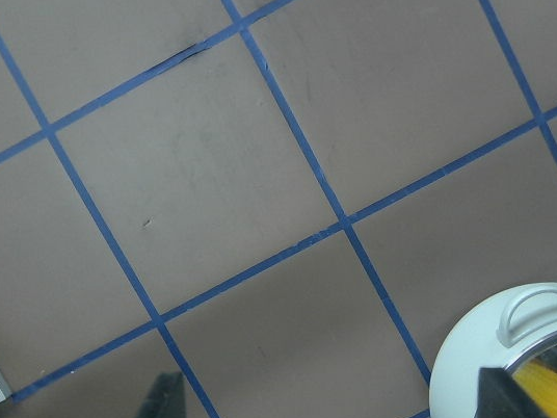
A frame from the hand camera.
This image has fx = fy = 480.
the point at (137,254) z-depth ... 21.1in.
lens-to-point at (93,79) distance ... 20.4in.
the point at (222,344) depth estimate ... 21.4in.
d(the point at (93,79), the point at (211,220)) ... 7.7in.
